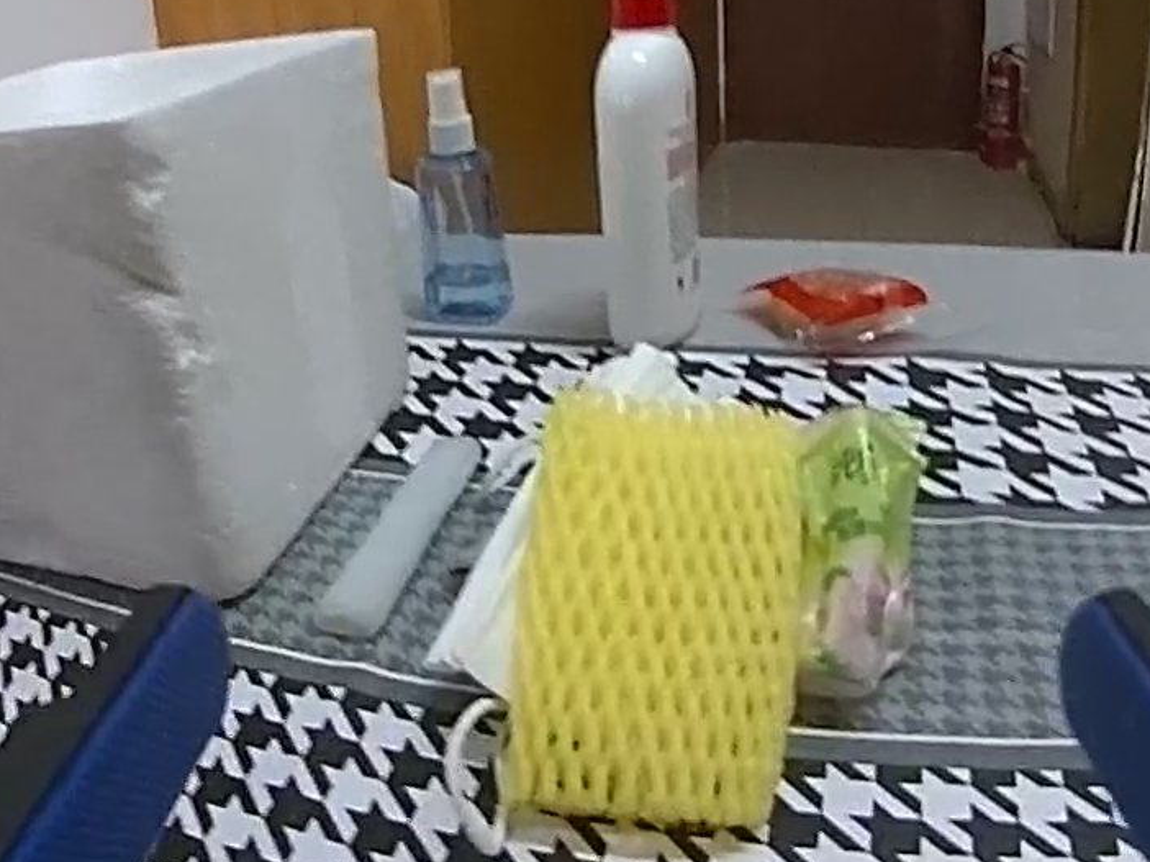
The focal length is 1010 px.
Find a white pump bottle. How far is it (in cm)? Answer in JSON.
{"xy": [646, 176], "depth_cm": 43.8}
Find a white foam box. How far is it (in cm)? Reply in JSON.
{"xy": [118, 307], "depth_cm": 25.9}
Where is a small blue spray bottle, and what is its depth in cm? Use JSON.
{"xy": [466, 225], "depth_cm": 50.4}
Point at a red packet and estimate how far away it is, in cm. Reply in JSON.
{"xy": [834, 307], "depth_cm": 45.7}
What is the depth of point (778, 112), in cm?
396.6
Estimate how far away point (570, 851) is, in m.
0.213
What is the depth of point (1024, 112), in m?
3.534
